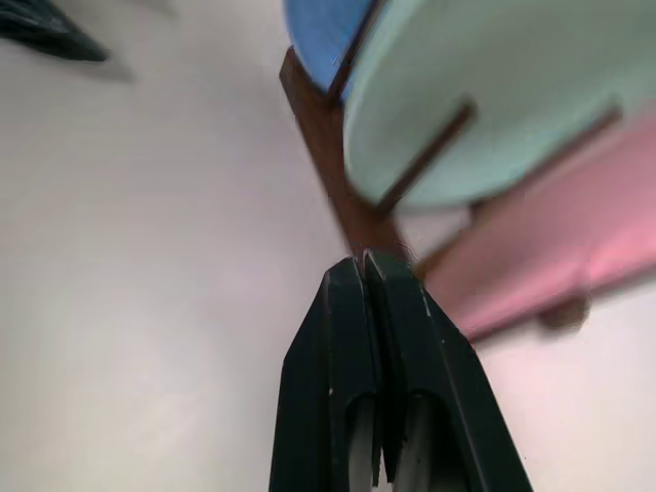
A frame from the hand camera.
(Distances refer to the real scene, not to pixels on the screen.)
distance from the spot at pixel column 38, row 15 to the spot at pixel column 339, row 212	7 inches
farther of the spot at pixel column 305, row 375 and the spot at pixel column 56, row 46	the spot at pixel column 56, row 46
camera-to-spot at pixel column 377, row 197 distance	8 inches
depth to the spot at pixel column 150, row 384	6 inches
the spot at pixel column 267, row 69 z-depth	10 inches
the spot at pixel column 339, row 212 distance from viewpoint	9 inches
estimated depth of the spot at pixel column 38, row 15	8 inches
